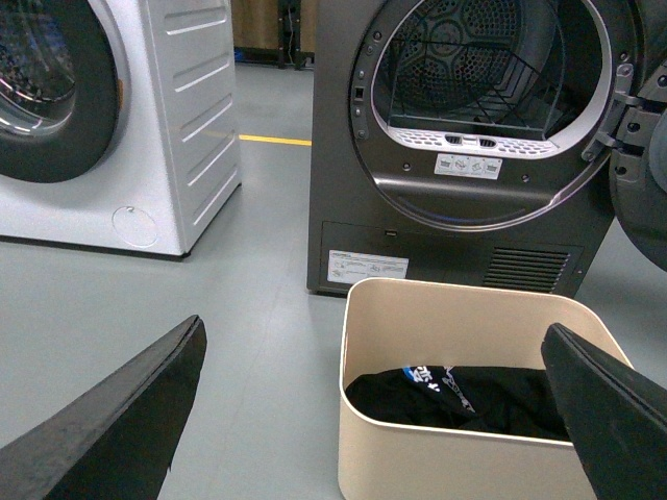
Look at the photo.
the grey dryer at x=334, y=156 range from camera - 78 cm.
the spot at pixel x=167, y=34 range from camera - 85 cm.
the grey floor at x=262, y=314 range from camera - 95 cm.
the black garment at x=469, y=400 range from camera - 62 cm.
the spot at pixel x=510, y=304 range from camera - 62 cm.
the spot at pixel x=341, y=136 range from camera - 76 cm.
